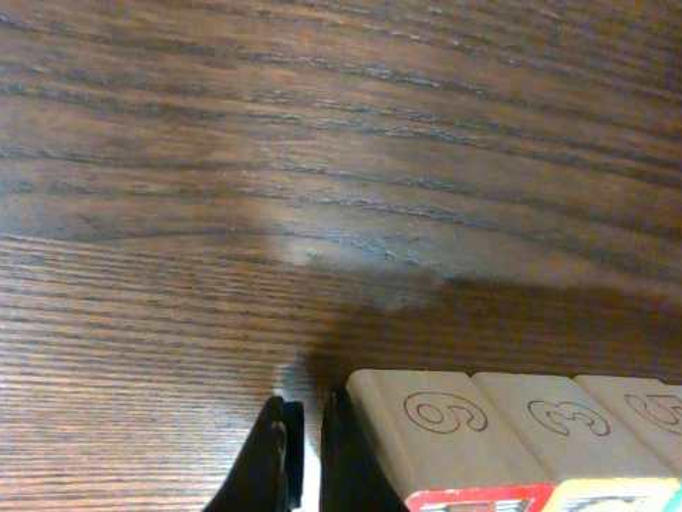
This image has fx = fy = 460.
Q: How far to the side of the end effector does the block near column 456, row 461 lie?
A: right by 3.0 cm
